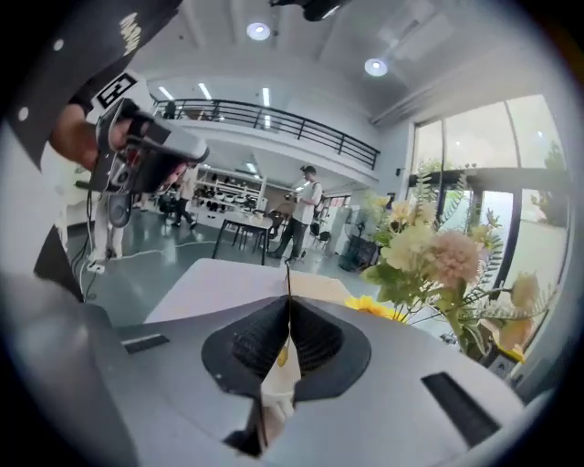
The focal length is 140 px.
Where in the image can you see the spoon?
(287,283)

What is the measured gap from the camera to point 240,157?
15.364ft

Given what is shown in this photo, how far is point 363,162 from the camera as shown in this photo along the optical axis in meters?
3.652

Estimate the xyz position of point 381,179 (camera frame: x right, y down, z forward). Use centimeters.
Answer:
(255.1, -143.9, 337.4)

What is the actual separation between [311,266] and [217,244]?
6.204 feet

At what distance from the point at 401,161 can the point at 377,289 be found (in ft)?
10.224

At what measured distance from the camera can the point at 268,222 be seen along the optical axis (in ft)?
6.574

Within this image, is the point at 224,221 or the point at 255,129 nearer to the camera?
the point at 224,221

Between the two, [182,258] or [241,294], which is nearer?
[241,294]

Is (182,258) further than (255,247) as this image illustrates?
No

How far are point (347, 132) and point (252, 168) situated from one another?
3.485 meters

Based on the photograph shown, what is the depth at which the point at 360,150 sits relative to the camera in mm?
3570

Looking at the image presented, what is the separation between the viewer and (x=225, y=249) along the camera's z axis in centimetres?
238.3

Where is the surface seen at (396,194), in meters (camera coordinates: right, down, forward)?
(2.542, -0.855, 2.825)

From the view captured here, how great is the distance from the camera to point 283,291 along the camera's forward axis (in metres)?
0.431

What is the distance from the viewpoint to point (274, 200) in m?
7.277

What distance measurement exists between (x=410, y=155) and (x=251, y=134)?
395.2cm

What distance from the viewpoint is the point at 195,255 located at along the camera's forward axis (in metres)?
1.886
